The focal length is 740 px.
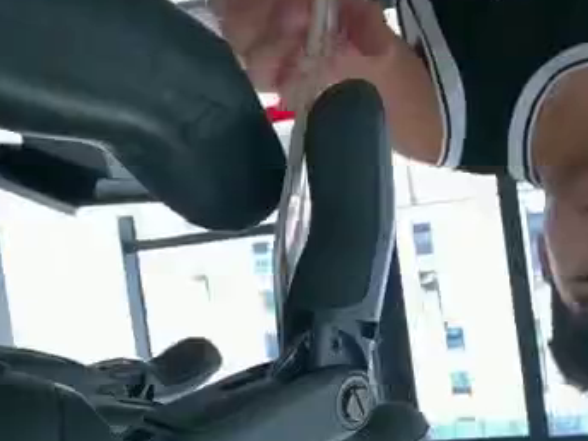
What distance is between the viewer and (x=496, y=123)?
0.924 metres

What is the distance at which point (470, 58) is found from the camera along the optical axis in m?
0.909

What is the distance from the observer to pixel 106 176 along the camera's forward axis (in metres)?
1.239

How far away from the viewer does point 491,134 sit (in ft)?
3.057

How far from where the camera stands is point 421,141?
0.923m

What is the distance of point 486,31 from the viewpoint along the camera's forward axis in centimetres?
90.1
